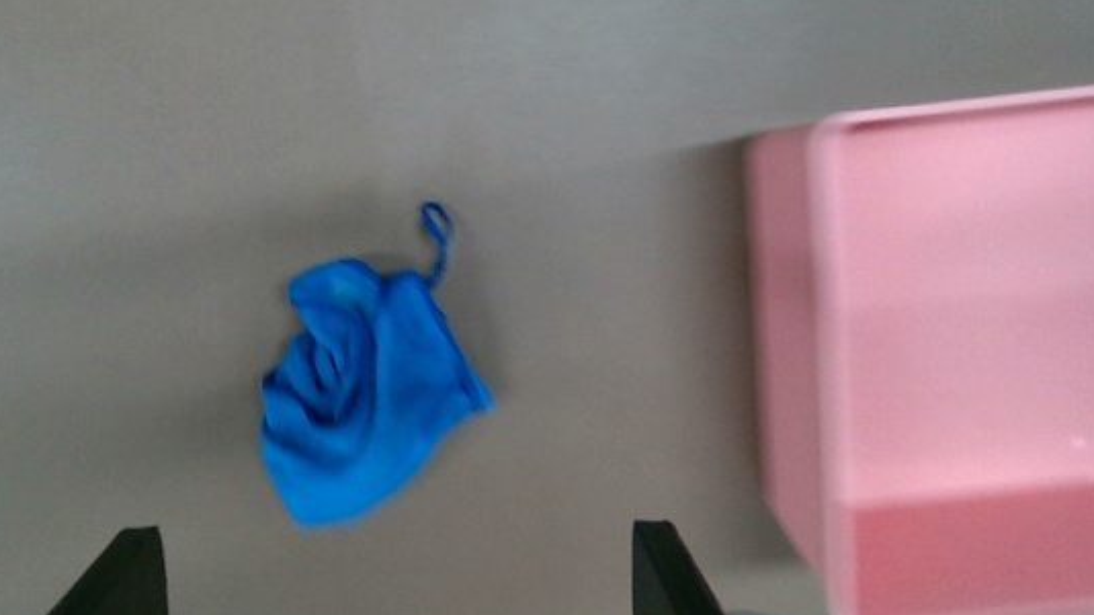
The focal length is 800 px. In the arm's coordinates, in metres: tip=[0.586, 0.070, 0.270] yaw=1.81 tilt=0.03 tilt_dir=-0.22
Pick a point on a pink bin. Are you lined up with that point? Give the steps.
Pink bin: at (927, 236)
Spot straight below the gripper: (431, 298)
Gap right in the picture ≈ 0.264 m
Gap up in the picture ≈ 0.025 m
Picture right, in the arm's axes = (cos(yaw), sin(yaw)) = (cos(1.81), sin(1.81)) = (-0.237, 0.972)
Picture up, in the arm's axes = (-sin(yaw), cos(yaw)) = (-0.972, -0.237)
Move = gap right * picture right + gap up * picture up = 0.264 * (-0.237, 0.972) + 0.025 * (-0.972, -0.237) = (-0.087, 0.251) m
Goal = tip + move = (0.586, 0.070) + (-0.087, 0.251) = (0.499, 0.321) m
Distance to move = sqrt((-0.087)^2 + 0.251^2) = 0.266 m
Lined up (within 0.02 m)? 0.266 >= 0.02, so no
